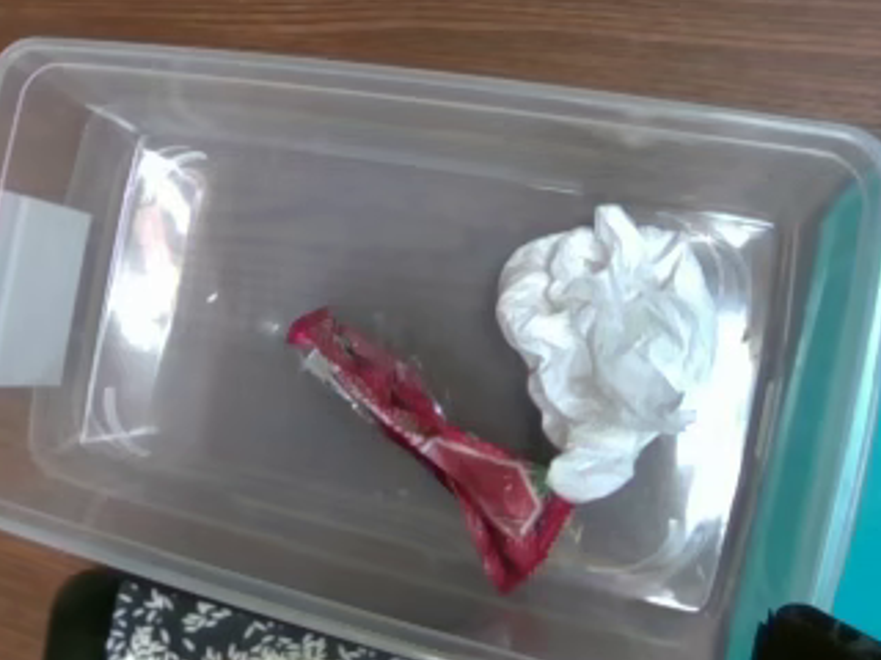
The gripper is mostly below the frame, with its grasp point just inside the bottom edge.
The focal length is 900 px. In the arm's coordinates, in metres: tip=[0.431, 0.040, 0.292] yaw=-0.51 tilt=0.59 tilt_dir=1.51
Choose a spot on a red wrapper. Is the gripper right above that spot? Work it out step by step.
Red wrapper: pixel (513, 515)
Spot straight below the gripper: (515, 458)
Error right in the picture ≈ -0.001 m
Error up in the picture ≈ -0.022 m
Picture right, in the arm's axes = (cos(yaw), sin(yaw)) = (cos(-0.51), sin(-0.51)) = (0.873, -0.488)
Picture up, in the arm's axes = (-sin(yaw), cos(yaw)) = (0.488, 0.873)
Move = error right × picture right + error up × picture up = -0.001 × (0.873, -0.488) + (-0.022) × (0.488, 0.873) = (-0.012, -0.019) m
Target = tip + move = (0.431, 0.040) + (-0.012, -0.019) = (0.419, 0.021) m
Length of the move = √((-0.012)² + (-0.019)²) = 0.022 m
Lined up (within 0.02 m)? 0.022 ≥ 0.02, so no
